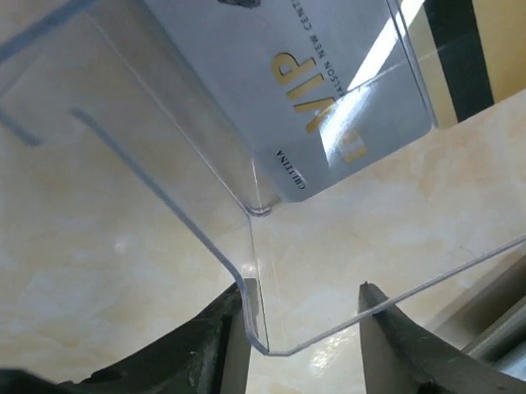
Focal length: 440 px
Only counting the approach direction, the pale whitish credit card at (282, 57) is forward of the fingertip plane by 4 cm.
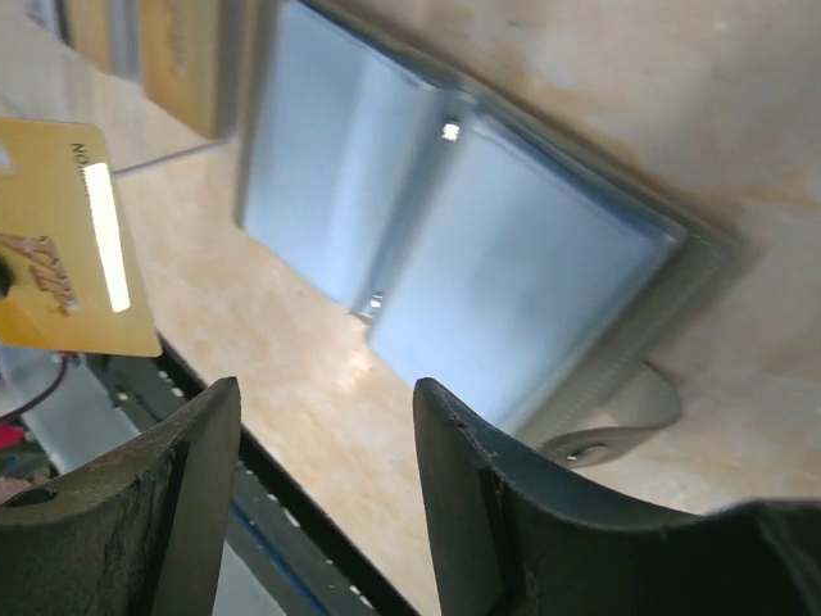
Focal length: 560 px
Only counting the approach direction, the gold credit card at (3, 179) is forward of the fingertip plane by 3 cm.
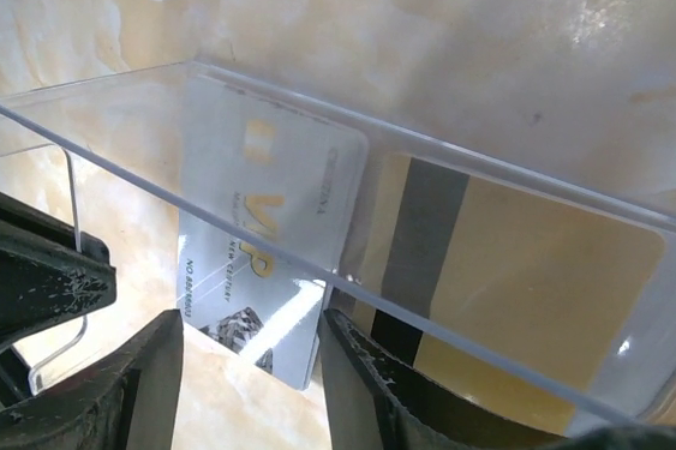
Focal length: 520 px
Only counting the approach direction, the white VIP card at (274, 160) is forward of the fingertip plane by 3 cm.
